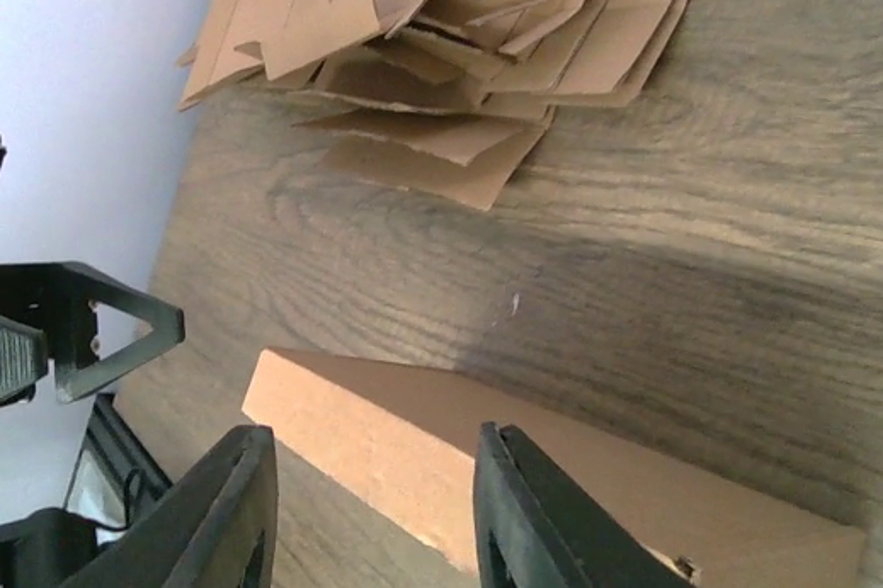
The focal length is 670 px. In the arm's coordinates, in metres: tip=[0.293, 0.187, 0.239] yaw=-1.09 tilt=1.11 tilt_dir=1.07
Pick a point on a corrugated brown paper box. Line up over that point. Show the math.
Corrugated brown paper box: pixel (388, 429)
Where the gripper would land: (850, 488)
Gap right in the picture: about -0.098 m
Gap up in the picture: about 0.018 m
Picture right, in the arm's axes = (cos(yaw), sin(yaw)) = (cos(-1.09), sin(-1.09)) = (0.462, -0.887)
Picture up, in the arm's axes = (-sin(yaw), cos(yaw)) = (0.887, 0.462)
Move = gap right * picture right + gap up * picture up = -0.098 * (0.462, -0.887) + 0.018 * (0.887, 0.462) = (-0.029, 0.095) m
Goal = tip + move = (0.293, 0.187) + (-0.029, 0.095) = (0.264, 0.282) m
Length of the move = sqrt((-0.029)^2 + 0.095^2) = 0.099 m
Lined up before the move (within 0.02 m)? 0.099 >= 0.02, so no
